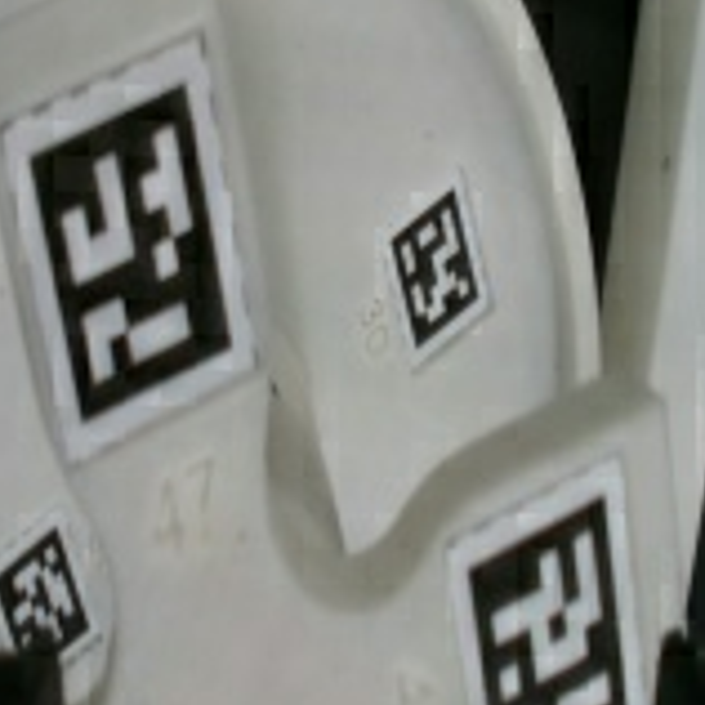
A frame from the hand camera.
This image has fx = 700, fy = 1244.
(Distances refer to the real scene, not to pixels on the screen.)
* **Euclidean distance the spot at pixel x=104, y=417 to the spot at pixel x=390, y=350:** 4.9in.
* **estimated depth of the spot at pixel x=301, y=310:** 7.9in.
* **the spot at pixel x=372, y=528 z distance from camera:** 8.4in.
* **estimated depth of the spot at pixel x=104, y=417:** 3.5in.
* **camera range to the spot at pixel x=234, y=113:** 3.4in.
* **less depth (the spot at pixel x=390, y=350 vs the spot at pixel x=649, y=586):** The spot at pixel x=649, y=586.
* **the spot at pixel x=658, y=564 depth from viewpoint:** 4.1in.
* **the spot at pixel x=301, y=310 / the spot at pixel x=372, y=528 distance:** 1.7in.
